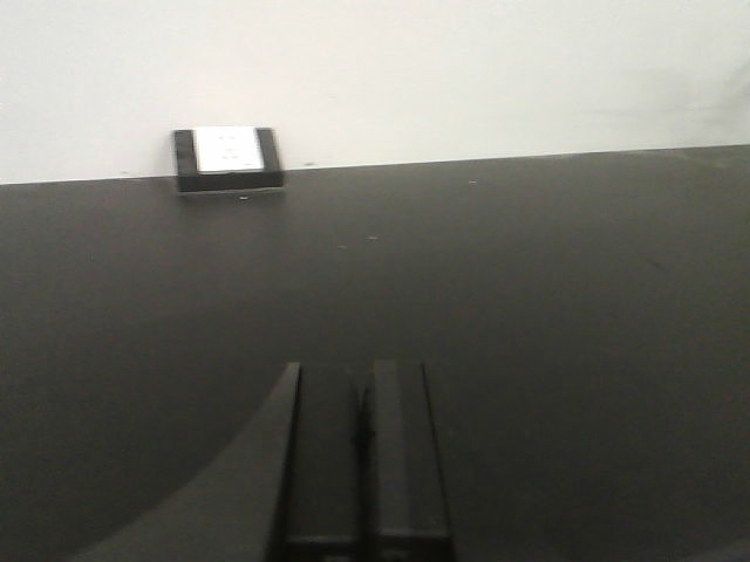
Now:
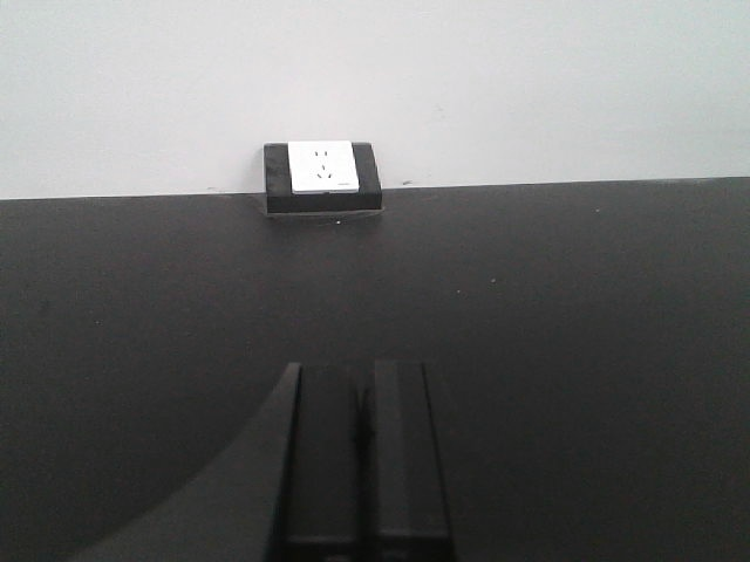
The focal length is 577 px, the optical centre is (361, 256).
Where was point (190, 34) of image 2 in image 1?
[96, 30]
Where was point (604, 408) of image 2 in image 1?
[445, 320]
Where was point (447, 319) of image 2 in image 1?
[330, 267]
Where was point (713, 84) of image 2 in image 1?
[568, 72]
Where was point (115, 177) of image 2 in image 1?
[30, 165]
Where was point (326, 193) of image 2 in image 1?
[232, 173]
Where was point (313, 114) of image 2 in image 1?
[218, 102]
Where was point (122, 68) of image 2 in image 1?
[32, 62]
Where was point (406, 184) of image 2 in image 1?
[308, 165]
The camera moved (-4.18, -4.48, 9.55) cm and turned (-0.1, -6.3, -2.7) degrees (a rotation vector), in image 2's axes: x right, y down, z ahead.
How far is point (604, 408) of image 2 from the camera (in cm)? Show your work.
Match in image 1: (445, 320)
Lens distortion: small
With the camera's turn undone = (445, 320) rotated by (0.1, 6.3, 2.7) degrees = (508, 326)
Shift in x = 508 - 604 = -96 px
Pixels from centre = 508 - 361 = 147 px
Depth = (focal length × move right - pixels from centre × move ahead) / shift = (577 × (-4.18) - 147 × 9.55) / (-96) = (-2411.86 - 1403.85) / (-96) = -3815.71 / (-96) = 39.7 cm
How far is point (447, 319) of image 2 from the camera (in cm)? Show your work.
Match in image 1: (330, 267)
Lens distortion: small
With the camera's turn undone = (330, 267) rotated by (0.1, 6.3, 2.7) degrees = (393, 266)
Shift in x = 393 - 447 = -54 px
Pixels from centre = 393 - 361 = 32 px
Depth = (focal length × move right - pixels from centre × move ahead) / shift = (577 × (-4.18) - 32 × 9.55) / (-54) = (-2411.86 - 305.6) / (-54) = -2717.46 / (-54) = 50.3 cm
